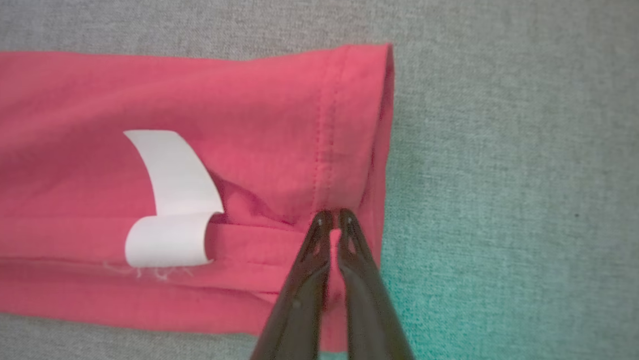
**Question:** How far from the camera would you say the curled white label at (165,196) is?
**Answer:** 10.5 cm

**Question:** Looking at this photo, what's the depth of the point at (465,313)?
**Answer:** 9.8 cm

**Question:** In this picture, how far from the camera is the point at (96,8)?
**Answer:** 13.6 cm

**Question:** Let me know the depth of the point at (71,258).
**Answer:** 9.7 cm

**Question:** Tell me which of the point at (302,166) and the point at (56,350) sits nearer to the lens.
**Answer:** The point at (302,166)

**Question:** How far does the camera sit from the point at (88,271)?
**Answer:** 10.0 cm

